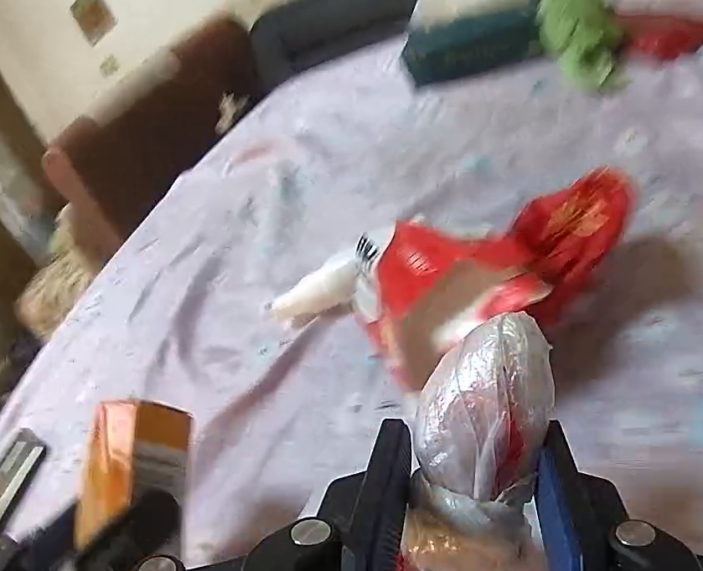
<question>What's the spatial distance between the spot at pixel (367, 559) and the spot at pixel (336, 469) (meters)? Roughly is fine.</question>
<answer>0.14 m or so.</answer>
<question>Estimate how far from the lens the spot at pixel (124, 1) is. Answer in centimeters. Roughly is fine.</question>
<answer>216 cm.</answer>
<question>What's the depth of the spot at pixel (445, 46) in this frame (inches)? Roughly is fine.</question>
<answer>Depth: 18 in.</answer>
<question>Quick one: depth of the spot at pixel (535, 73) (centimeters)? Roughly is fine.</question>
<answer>The camera is 41 cm from the spot at pixel (535, 73).</answer>
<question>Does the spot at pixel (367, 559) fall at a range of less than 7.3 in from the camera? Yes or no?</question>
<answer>yes</answer>
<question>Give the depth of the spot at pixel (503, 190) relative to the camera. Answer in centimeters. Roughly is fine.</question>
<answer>It's about 30 cm away.</answer>
